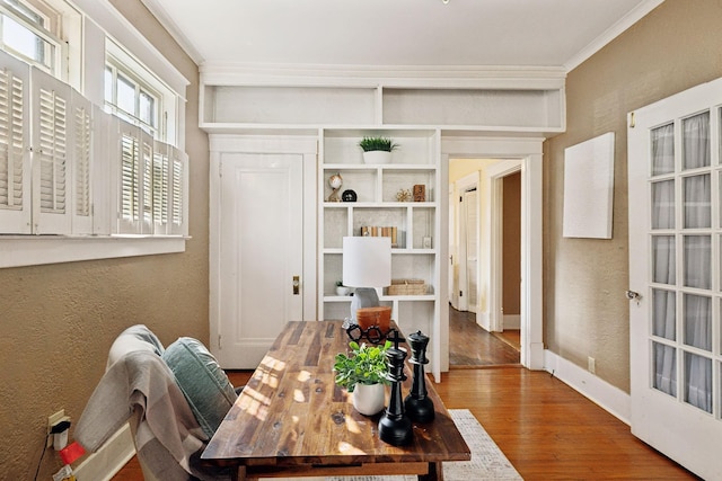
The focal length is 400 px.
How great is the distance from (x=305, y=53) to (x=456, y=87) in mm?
1346

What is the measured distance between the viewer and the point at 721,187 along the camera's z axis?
6.56 ft

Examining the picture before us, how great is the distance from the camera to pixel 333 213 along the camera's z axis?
375 centimetres

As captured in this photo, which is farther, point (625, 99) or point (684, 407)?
point (625, 99)

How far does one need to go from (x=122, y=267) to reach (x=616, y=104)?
3.46 m

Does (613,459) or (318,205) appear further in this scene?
(318,205)

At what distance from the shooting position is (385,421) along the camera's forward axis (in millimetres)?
1170

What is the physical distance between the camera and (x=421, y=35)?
2951 mm

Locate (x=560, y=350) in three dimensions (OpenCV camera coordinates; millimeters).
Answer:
(1805, 1002, 3605)

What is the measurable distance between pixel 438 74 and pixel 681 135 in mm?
1926

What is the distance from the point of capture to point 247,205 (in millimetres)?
3725

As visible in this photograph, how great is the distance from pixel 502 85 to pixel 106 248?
3.28 metres

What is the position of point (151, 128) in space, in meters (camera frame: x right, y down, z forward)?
(-1.45, -0.77, 2.75)

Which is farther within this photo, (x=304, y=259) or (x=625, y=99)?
(x=304, y=259)

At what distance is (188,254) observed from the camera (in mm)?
3182

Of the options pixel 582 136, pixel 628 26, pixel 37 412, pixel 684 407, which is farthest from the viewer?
pixel 582 136

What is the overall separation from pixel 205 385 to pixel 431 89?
10.6 ft

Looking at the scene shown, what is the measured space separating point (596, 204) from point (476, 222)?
3.10 metres

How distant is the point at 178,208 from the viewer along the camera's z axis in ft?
9.36

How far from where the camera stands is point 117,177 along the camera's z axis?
2041mm

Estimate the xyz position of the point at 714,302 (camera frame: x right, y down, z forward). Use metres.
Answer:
(1.80, 0.32, 2.03)

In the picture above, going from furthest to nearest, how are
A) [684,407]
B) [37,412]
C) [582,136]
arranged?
1. [582,136]
2. [684,407]
3. [37,412]

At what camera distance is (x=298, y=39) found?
119 inches
